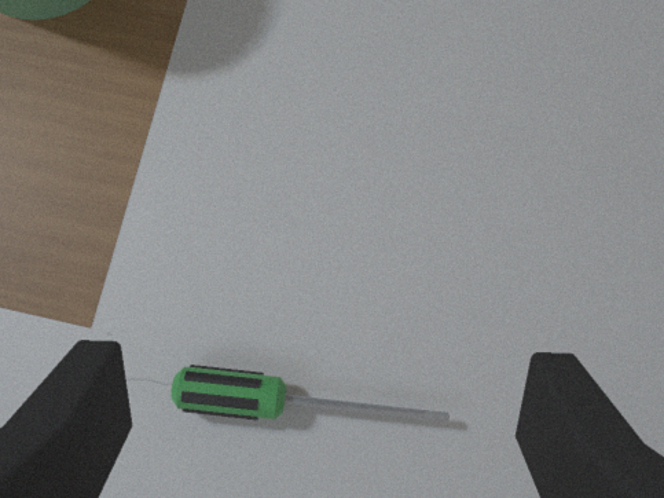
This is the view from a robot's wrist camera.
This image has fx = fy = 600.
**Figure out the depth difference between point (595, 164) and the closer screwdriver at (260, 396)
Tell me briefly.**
Close to 44 mm.

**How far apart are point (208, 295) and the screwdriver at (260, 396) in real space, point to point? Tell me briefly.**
About 53 mm, straight-line.

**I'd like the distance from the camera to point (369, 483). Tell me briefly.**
Estimated at 247 mm.

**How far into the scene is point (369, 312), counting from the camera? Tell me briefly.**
Estimated at 263 mm.

